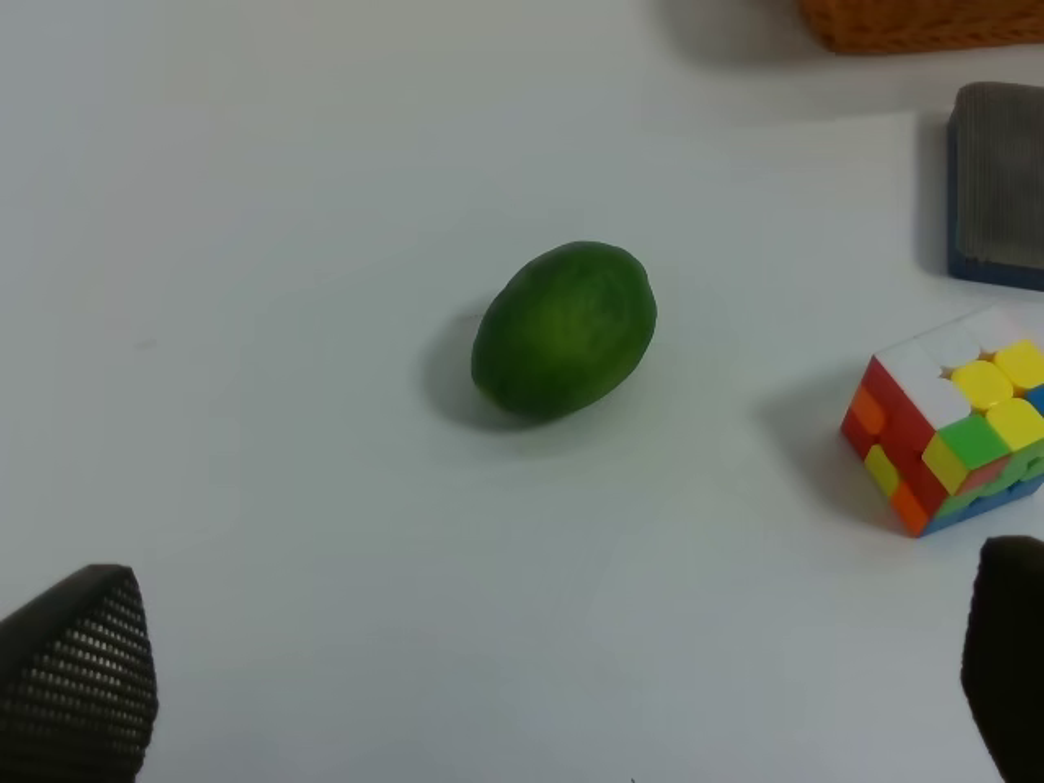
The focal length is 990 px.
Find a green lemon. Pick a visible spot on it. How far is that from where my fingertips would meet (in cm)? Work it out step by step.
Where the fingertips would meet: pixel (546, 640), depth ≈ 12.0 cm
Green lemon: pixel (566, 327), depth ≈ 31.9 cm
Forward = object depth - fingertip depth = 31.9 - 12.0 = 19.9 cm
Right of the fingertips ≈ 1.1 cm
Down from the fingertips ≈ -5.1 cm
Straight-line distance = √(forward² + right² + down²) = √(19.9² + 1.1² + (-5.1)²) = 20.6 cm
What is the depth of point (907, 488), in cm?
31.7
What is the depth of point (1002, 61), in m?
0.46
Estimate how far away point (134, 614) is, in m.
0.12
